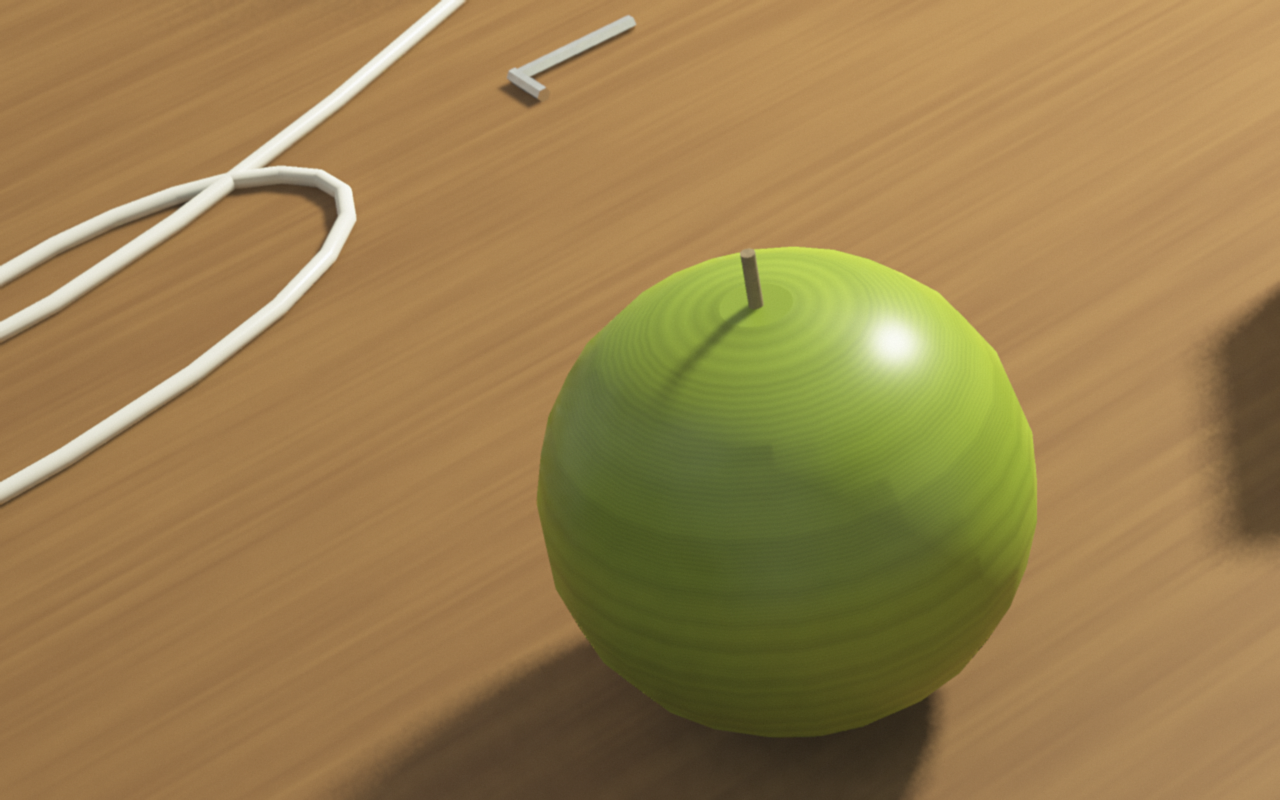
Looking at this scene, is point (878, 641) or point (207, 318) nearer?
point (878, 641)

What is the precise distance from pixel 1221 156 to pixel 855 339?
18.8 centimetres

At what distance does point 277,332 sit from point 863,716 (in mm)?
199

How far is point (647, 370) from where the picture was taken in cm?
49.6

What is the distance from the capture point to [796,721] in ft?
1.648

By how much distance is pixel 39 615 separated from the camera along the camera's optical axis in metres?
0.590

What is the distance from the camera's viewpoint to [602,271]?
0.654 m

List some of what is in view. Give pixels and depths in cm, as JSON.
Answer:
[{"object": "hex key", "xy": [564, 56], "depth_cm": 72.5}]

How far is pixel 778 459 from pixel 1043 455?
114 mm

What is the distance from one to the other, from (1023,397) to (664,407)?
5.02 inches

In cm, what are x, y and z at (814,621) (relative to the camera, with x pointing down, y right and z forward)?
(3.5, 2.7, 48.5)

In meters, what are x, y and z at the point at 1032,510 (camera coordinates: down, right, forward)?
(0.018, 0.065, 0.510)

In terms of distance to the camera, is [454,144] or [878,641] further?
[454,144]

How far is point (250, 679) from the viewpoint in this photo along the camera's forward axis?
565 millimetres

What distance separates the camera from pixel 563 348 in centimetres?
63.4

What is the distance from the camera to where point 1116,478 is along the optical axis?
1.878ft

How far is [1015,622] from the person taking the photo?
0.545 meters

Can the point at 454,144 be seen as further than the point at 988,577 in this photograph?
Yes
